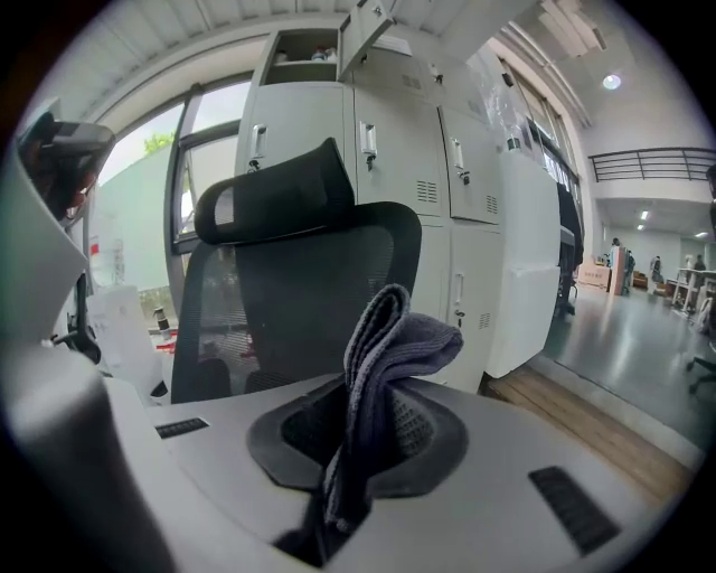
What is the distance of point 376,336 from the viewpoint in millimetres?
88

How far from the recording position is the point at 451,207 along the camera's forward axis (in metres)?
0.472

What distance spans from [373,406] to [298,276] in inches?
9.17

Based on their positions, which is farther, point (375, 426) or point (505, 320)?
point (505, 320)

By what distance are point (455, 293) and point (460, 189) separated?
0.350m

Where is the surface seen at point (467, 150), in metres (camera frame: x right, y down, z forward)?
(0.373, -0.495, 0.443)

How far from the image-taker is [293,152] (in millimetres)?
355

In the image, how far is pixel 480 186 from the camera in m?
0.482

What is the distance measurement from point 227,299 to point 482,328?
33.43 inches

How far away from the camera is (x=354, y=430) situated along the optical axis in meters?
0.083

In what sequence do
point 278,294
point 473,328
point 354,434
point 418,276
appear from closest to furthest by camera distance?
point 354,434 → point 278,294 → point 418,276 → point 473,328

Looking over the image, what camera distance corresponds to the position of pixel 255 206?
280 millimetres

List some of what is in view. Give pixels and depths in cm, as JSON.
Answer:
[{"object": "folded grey cloth", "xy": [385, 359], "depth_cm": 8.6}]

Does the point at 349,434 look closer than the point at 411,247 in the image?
Yes

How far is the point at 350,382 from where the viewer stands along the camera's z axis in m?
0.088

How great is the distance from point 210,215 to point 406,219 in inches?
15.52

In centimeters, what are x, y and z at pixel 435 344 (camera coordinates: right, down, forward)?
(4.5, 3.3, 9.6)

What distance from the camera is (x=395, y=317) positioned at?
9.2 centimetres
